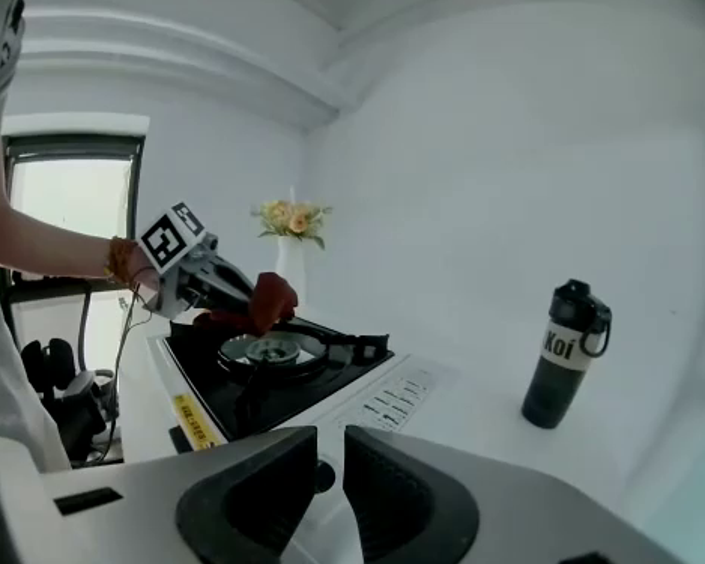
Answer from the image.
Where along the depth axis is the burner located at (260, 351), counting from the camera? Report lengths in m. 0.247
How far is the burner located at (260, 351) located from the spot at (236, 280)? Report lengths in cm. 15.4
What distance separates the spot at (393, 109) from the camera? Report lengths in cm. 109.1
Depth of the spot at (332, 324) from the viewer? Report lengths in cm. 65.9
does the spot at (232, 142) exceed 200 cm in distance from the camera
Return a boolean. false
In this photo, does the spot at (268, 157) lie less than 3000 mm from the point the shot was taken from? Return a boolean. true
